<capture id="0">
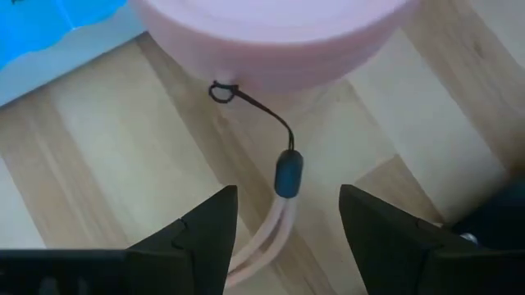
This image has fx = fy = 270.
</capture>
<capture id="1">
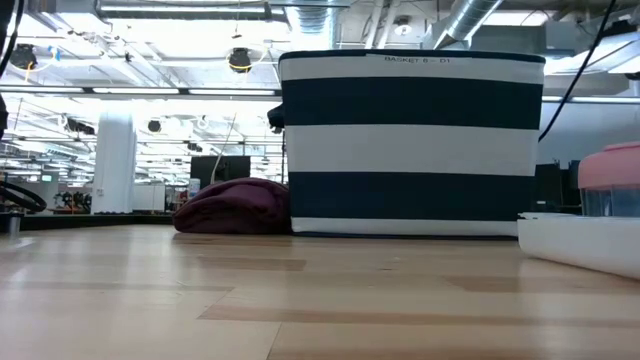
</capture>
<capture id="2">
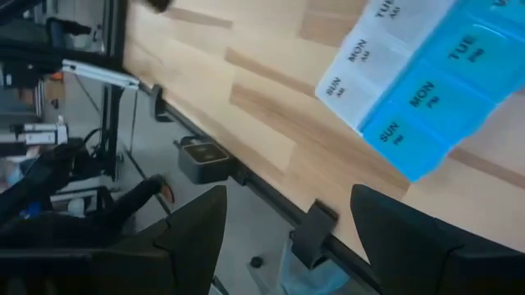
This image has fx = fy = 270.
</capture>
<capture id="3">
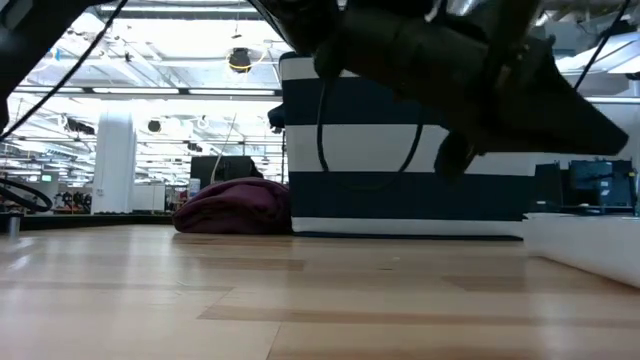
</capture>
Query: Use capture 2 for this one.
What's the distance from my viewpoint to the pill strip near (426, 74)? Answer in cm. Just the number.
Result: 14.0
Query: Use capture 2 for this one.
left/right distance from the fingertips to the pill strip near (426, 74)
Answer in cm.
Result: 7.6 right
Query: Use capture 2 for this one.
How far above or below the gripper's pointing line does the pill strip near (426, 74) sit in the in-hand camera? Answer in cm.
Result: 4.3 up
